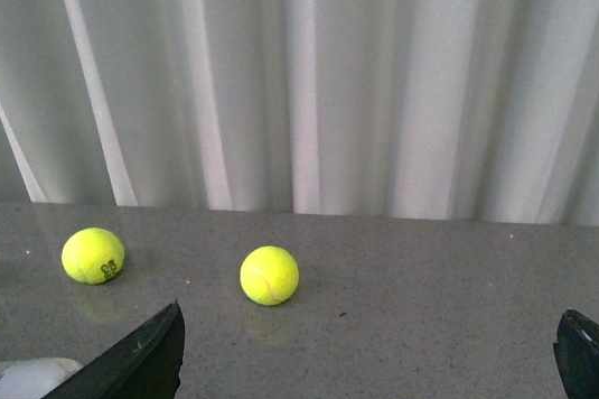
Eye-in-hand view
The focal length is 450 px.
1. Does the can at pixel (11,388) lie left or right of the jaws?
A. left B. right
A
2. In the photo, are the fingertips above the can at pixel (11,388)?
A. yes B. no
A
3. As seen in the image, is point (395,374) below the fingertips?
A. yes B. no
A
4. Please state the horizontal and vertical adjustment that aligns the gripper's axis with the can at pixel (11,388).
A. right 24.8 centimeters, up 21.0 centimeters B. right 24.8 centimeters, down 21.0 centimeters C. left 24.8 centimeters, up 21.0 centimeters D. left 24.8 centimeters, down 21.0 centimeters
D
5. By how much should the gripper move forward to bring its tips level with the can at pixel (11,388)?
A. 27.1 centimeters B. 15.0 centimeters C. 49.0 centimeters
B
